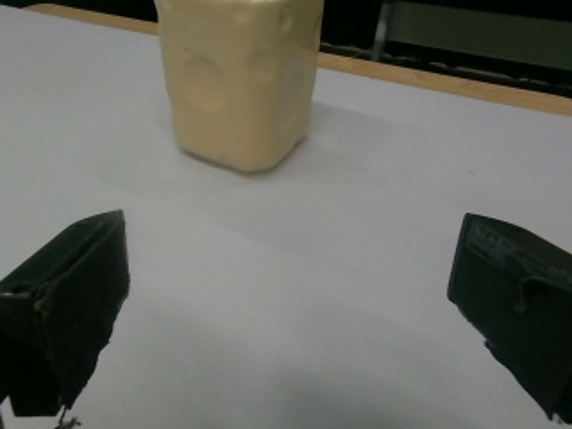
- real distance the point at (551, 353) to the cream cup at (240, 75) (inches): 7.3
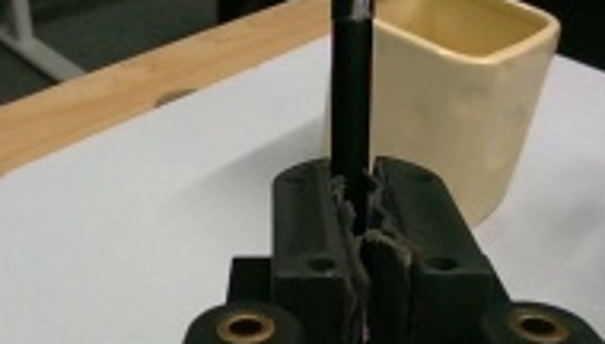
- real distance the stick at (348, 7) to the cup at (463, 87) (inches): 8.0
